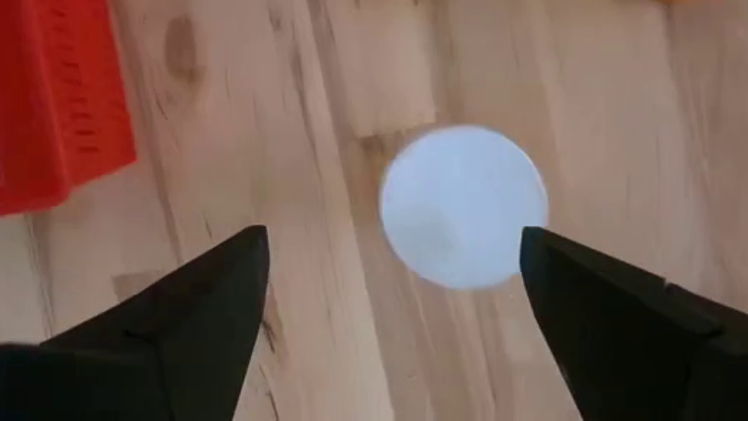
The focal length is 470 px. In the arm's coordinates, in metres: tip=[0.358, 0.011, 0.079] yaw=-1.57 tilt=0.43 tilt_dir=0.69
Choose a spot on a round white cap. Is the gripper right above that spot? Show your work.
Round white cap: at (462, 186)
Going straight down, the gripper lands at: (414, 229)
Offset right in the image ~ 0.013 m
Offset up in the image ~ 0.012 m
Image right, in the arm's axes = (cos(yaw), sin(yaw)) = (cos(-1.57), sin(-1.57)) = (0.001, -1.000)
Image up, in the arm's axes = (-sin(yaw), cos(yaw)) = (1.000, 0.001)
Move = offset right * image right + offset up * image up = 0.013 * (0.001, -1.000) + 0.012 * (1.000, 0.001) = (0.012, -0.013) m
Goal = tip + move = (0.358, 0.011) + (0.012, -0.013) = (0.370, -0.002) m
Length of the move = sqrt(0.012**2 + (-0.013)**2) = 0.018 m
Lined up (within 0.02 m)? 0.018 < 0.02, so yes
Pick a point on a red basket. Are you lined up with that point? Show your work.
Red basket: at (10, 118)
Going straight down, the gripper lands at: (414, 229)
Offset right in the image ~ -0.221 m
Offset up in the image ~ 0.038 m
Image right, in the arm's axes = (cos(yaw), sin(yaw)) = (cos(-1.57), sin(-1.57)) = (0.001, -1.000)
Image up, in the arm's axes = (-sin(yaw), cos(yaw)) = (1.000, 0.001)
Move = offset right * image right + offset up * image up = -0.221 * (0.001, -1.000) + 0.038 * (1.000, 0.001) = (0.038, 0.221) m
Goal = tip + move = (0.358, 0.011) + (0.038, 0.221) = (0.396, 0.232) m
Length of the move = sqrt(0.038**2 + 0.221**2) = 0.224 m
Lined up (within 0.02 m)? 0.224 >= 0.02, so no
